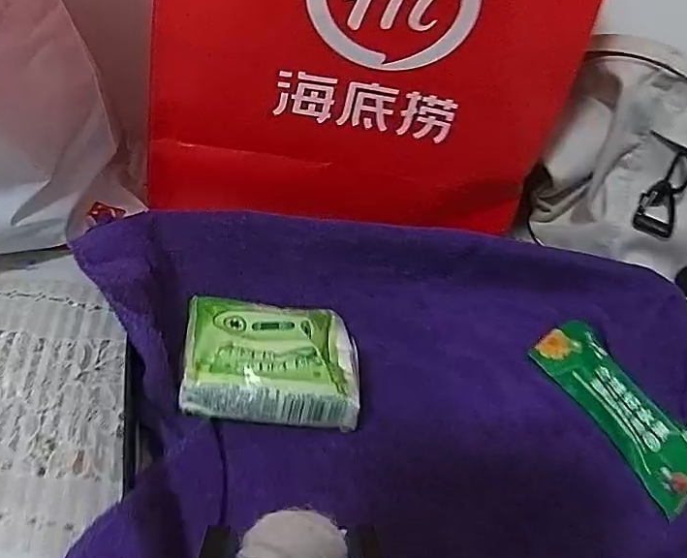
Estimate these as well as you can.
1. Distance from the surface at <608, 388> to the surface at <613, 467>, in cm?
4.7cm
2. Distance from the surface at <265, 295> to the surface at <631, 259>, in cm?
25.4cm
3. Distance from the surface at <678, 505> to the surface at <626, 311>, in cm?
13.4cm
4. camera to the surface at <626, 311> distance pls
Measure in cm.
36.0cm
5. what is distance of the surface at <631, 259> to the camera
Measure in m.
0.382m
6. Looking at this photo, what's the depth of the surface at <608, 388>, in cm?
30.8cm
